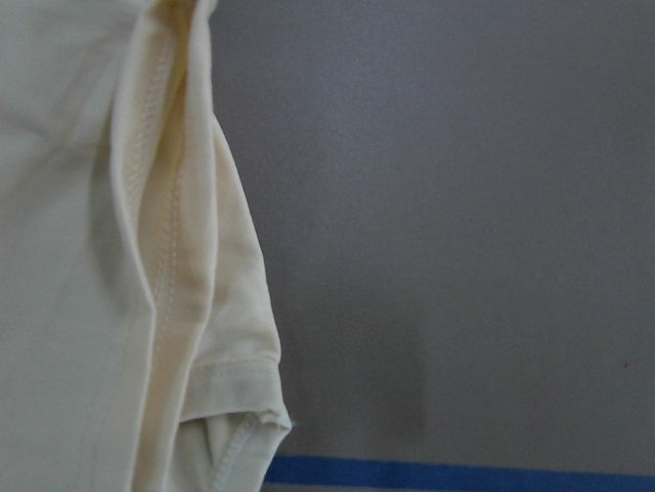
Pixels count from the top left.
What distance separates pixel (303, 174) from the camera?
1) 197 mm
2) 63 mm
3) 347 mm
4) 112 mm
1)
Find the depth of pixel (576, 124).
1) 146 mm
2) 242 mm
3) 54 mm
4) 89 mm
2)
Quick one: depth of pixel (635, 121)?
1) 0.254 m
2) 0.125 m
1)
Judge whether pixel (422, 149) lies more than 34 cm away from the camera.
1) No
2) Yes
1)
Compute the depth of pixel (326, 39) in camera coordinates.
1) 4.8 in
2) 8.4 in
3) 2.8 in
2)
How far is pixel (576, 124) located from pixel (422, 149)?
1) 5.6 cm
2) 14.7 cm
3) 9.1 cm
3)
